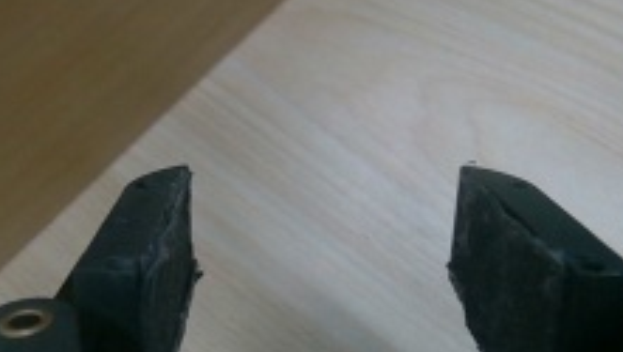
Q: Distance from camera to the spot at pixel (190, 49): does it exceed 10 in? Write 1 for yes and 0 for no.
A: 0
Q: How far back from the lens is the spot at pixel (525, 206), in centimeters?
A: ~8.3 cm
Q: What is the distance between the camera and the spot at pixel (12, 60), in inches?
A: ~4.2 in
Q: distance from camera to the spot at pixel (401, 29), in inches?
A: ~6.7 in
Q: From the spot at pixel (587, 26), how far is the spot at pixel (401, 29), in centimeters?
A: ~5.0 cm
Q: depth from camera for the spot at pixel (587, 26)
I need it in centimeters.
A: ~17.0 cm
